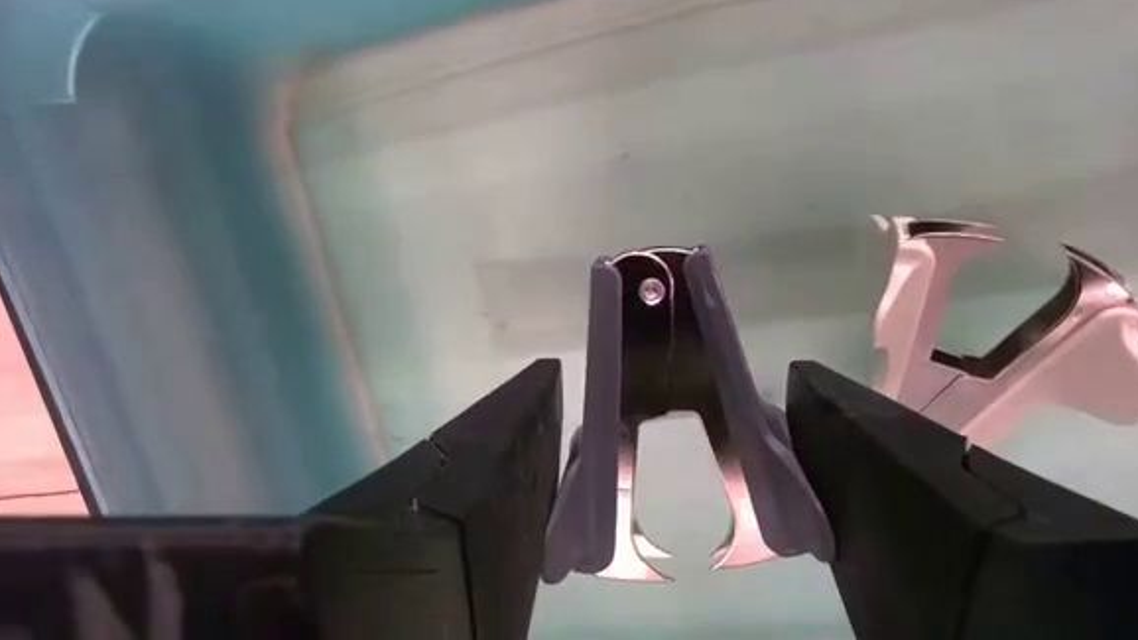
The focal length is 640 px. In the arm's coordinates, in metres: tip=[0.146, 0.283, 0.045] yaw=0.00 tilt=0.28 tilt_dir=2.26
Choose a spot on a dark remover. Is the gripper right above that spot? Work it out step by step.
Dark remover: at (662, 361)
Spot straight below the gripper: (677, 403)
Offset right in the picture ~ -0.003 m
Offset up in the picture ~ 0.007 m
Picture right, in the arm's axes = (cos(yaw), sin(yaw)) = (cos(0.00), sin(0.00)) = (1.000, 0.000)
Picture up, in the arm's axes = (-sin(yaw), cos(yaw)) = (0.000, 1.000)
Move = offset right * picture right + offset up * picture up = -0.003 * (1.000, 0.000) + 0.007 * (0.000, 1.000) = (-0.003, 0.007) m
New position = tip + move = (0.146, 0.283) + (-0.003, 0.007) = (0.143, 0.290) m
Length of the move = sqrt((-0.003)**2 + 0.007**2) = 0.008 m
Lined up (within 0.02 m)? 0.008 < 0.02, so yes
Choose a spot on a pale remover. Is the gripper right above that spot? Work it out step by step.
Pale remover: at (1014, 341)
Spot straight below the gripper: (677, 403)
Offset right in the picture ~ 0.063 m
Offset up in the picture ~ 0.007 m
Picture right, in the arm's axes = (cos(yaw), sin(yaw)) = (cos(0.00), sin(0.00)) = (1.000, 0.000)
Picture up, in the arm's axes = (-sin(yaw), cos(yaw)) = (0.000, 1.000)
Move = offset right * picture right + offset up * picture up = 0.063 * (1.000, 0.000) + 0.007 * (0.000, 1.000) = (0.063, 0.007) m
New position = tip + move = (0.146, 0.283) + (0.063, 0.007) = (0.209, 0.290) m
Length of the move = sqrt(0.063**2 + 0.007**2) = 0.063 m
Lined up (within 0.02 m)? 0.063 >= 0.02, so no
